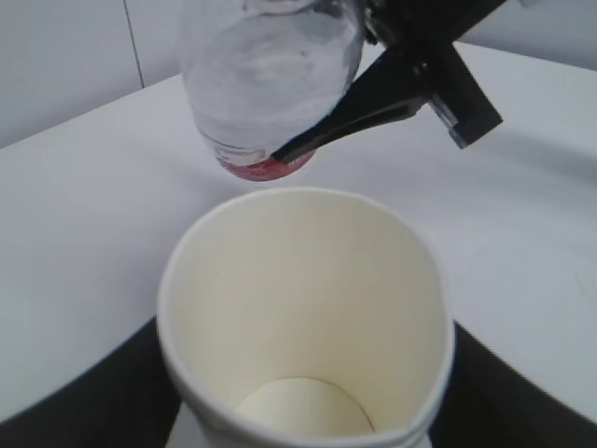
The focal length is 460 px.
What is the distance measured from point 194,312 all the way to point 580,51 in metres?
0.67

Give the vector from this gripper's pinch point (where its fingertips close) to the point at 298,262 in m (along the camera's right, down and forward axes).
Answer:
(-0.002, -0.016, 0.016)

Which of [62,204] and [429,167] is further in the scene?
[429,167]

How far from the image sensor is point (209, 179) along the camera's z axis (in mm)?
388

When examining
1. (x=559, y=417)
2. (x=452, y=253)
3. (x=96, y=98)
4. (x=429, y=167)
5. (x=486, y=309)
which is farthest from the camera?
(x=96, y=98)

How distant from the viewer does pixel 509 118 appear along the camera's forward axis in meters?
0.48

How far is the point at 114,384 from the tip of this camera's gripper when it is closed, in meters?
0.05

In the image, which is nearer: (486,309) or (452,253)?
(486,309)

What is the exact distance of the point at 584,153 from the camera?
426 mm

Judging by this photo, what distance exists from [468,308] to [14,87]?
1.409ft

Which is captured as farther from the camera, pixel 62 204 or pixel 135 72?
pixel 135 72

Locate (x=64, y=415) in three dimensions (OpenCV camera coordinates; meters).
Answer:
(-0.036, 0.032, 0.072)

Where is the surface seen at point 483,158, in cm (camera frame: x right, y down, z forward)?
(16.9, -4.6, 42.0)

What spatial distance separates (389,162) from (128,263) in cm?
23.6

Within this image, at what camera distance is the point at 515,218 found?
35.1 centimetres

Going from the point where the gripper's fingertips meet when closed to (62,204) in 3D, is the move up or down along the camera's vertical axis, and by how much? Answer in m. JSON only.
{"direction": "up", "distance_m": 0.035}

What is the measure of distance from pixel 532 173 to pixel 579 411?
0.22m

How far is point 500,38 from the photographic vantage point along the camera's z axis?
0.66 metres

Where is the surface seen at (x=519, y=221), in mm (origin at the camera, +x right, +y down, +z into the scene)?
(166, 10, 348)

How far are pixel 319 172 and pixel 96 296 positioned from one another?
0.20m

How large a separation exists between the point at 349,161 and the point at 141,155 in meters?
0.19

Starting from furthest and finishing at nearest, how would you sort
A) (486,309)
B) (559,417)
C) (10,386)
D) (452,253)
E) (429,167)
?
(429,167)
(452,253)
(486,309)
(10,386)
(559,417)

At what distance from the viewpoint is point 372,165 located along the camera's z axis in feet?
1.34

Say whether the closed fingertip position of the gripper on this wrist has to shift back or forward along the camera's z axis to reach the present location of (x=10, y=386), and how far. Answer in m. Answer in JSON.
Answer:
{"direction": "forward", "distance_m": 0.115}

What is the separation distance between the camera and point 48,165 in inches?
15.75

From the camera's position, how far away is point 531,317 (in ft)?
0.90

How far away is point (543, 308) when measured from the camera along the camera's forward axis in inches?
11.08
